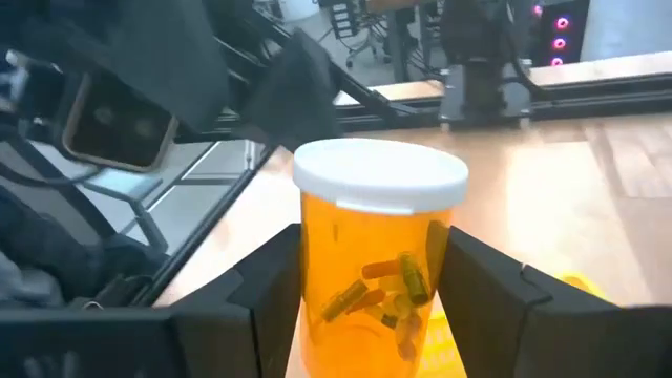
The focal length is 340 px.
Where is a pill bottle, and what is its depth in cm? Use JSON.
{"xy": [379, 247], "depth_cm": 8.0}
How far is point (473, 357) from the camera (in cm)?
7.9
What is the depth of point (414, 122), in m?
0.556
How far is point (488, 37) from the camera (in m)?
0.434
